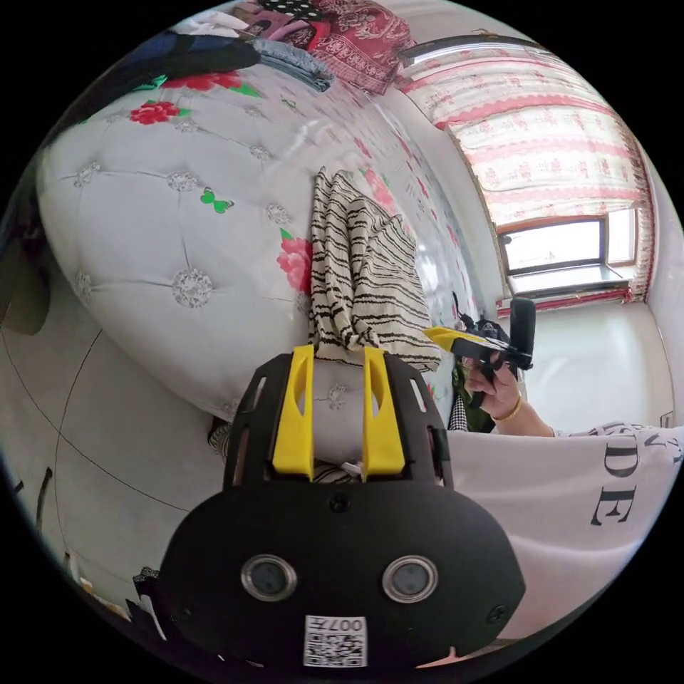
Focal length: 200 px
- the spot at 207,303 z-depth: 13.9 centimeters
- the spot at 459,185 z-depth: 117.2 centimeters
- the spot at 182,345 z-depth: 12.6 centimeters
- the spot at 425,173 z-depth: 107.1 centimeters
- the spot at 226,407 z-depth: 15.9 centimeters
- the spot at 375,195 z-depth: 39.6 centimeters
